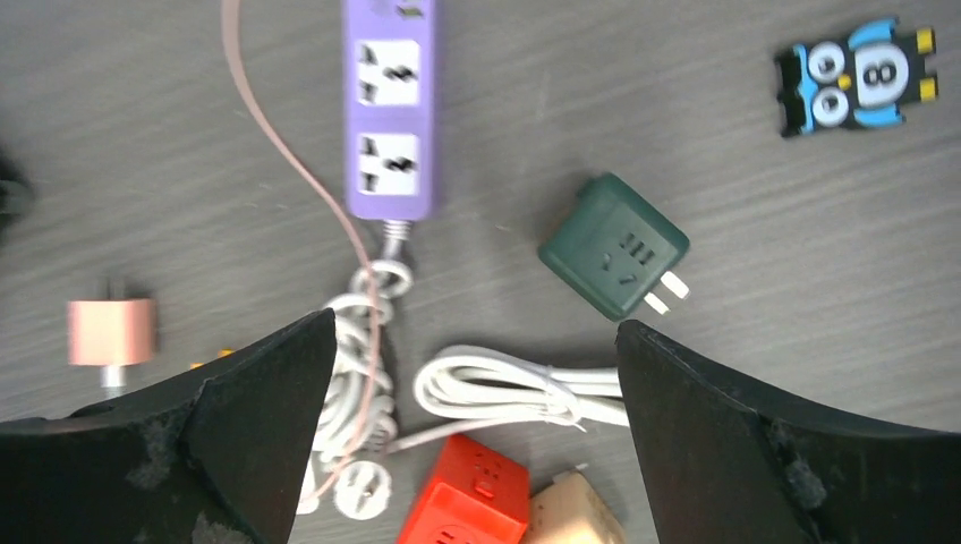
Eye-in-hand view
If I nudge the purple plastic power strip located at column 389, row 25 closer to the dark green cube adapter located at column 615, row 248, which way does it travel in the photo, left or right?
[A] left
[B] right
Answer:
B
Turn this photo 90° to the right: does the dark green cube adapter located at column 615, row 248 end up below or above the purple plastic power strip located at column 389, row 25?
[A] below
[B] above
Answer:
A
